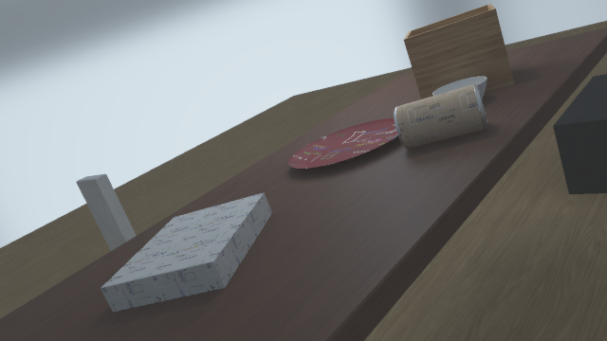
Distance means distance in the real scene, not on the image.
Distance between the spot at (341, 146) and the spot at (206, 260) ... 17.0 inches
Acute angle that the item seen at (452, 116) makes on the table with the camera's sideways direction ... 17°
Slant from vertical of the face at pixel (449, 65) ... 0°
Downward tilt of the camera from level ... 15°
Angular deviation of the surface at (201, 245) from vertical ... 90°
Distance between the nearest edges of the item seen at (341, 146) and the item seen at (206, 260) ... 4.9 inches
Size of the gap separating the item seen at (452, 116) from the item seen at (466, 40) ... 7.0 inches
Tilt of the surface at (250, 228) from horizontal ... 90°
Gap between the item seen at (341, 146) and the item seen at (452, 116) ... 0.5 inches
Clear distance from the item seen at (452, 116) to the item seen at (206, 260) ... 8.4 inches
